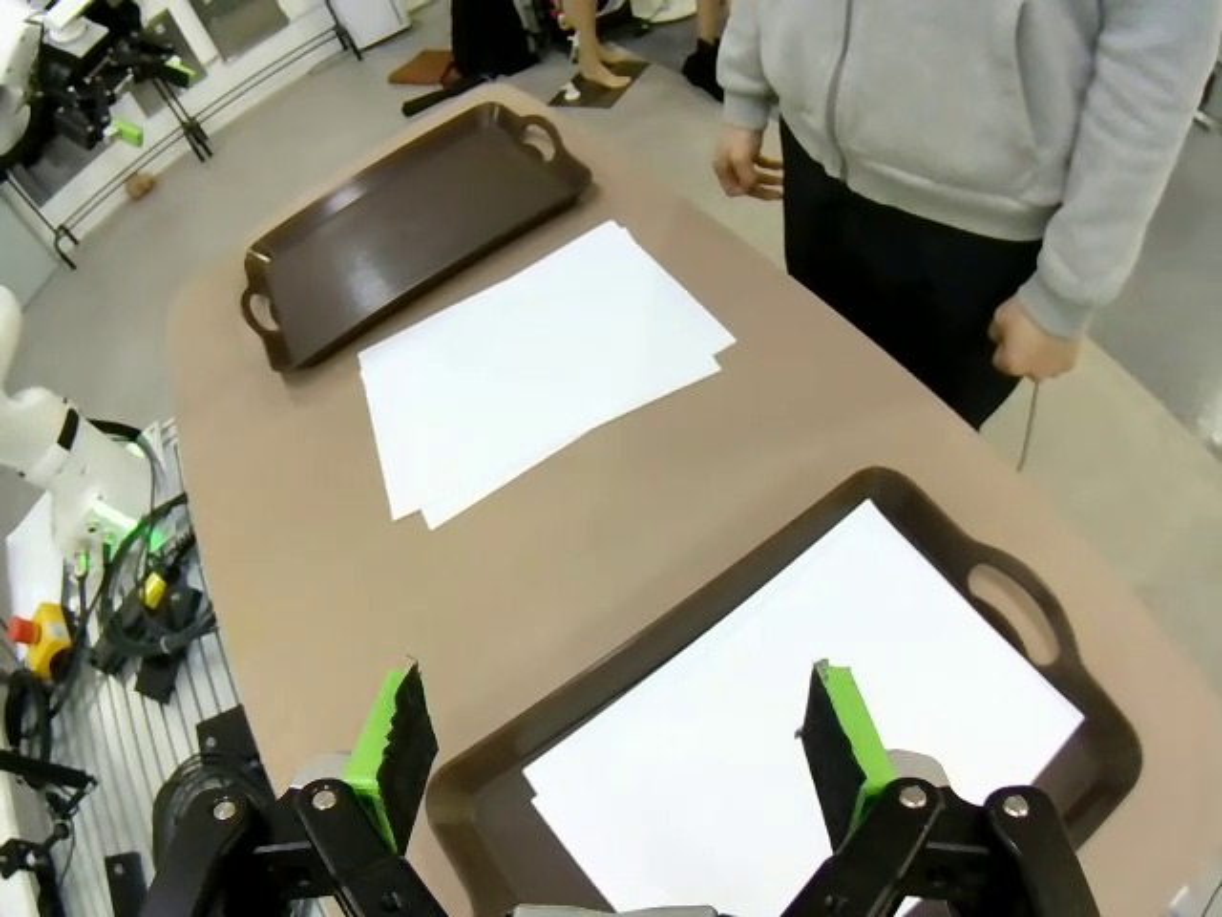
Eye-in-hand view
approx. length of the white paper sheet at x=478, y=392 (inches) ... 12.2
